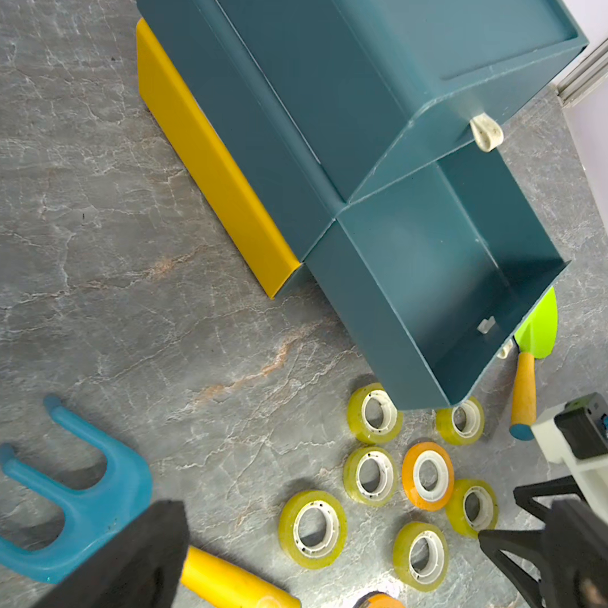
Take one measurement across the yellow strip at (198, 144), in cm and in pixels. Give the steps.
Physical size: about 20.2 cm
Edge pixels: (137, 49), (285, 281)
Size in pixels = sqrt((285 - 137)^2 + (281 - 49)^2) = 275 px
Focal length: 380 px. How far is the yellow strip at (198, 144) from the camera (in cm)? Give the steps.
Depth = focal length * physical size / size in pixels = 380 * 20.2 / 275 = 27.9 cm
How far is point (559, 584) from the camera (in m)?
0.085
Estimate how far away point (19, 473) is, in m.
0.217
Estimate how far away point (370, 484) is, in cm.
32.9
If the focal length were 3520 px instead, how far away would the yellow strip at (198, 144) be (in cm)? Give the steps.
Depth = focal length * physical size / size in pixels = 3520 * 20.2 / 275 = 258.6 cm
